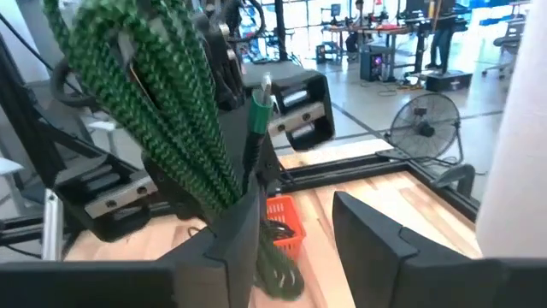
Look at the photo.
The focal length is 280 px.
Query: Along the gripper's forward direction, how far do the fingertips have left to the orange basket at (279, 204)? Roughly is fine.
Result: 35 centimeters
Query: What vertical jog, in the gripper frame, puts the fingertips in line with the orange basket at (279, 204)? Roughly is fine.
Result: 21 centimeters down
